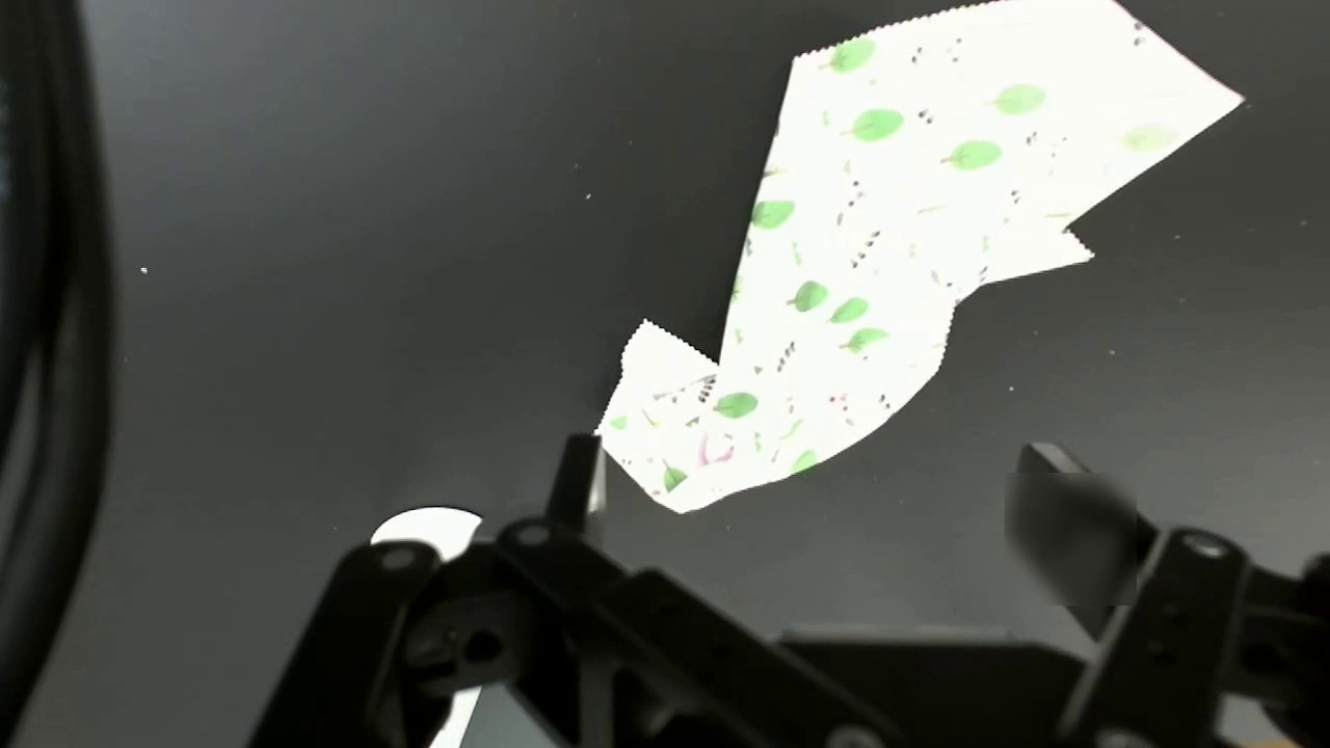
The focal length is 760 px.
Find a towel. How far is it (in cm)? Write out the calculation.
Pixel: (861, 229)
Edge pixels: (783, 98), (953, 310)
Span in the image = sqrt((953 - 783)^2 + (310 - 98)^2) = 272 px
Physical span ≈ 11.0 cm
Depth = focal length * physical span / span in the image = 760 * 11.0 / 272 = 30.7 cm
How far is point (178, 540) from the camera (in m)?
0.424
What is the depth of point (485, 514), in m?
0.410
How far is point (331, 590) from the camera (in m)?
0.101
